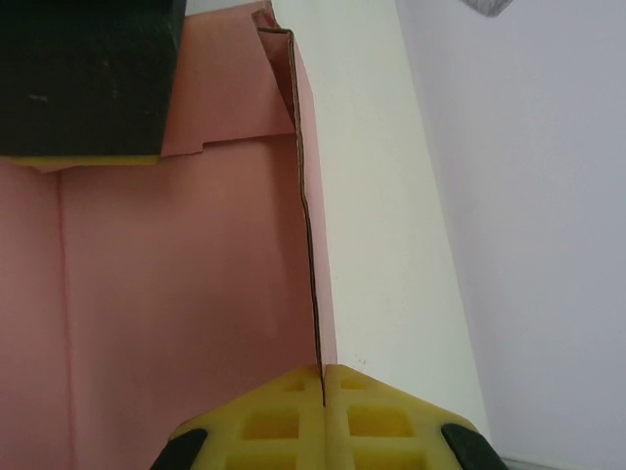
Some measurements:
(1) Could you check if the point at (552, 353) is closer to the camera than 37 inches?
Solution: yes
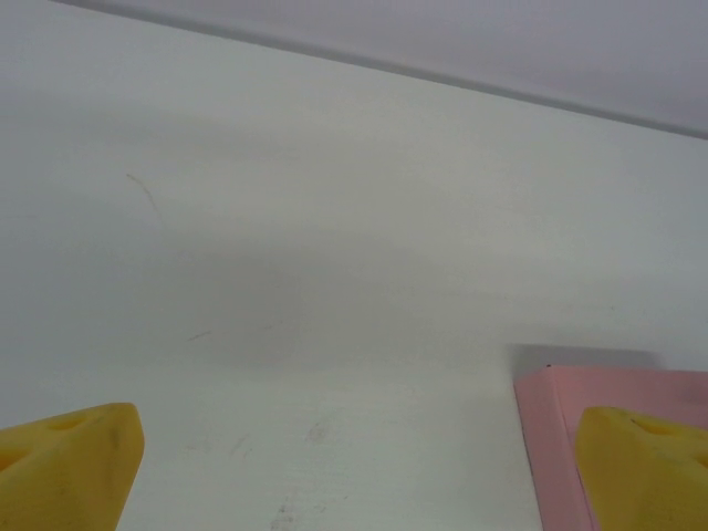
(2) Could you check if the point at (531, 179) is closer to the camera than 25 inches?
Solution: yes
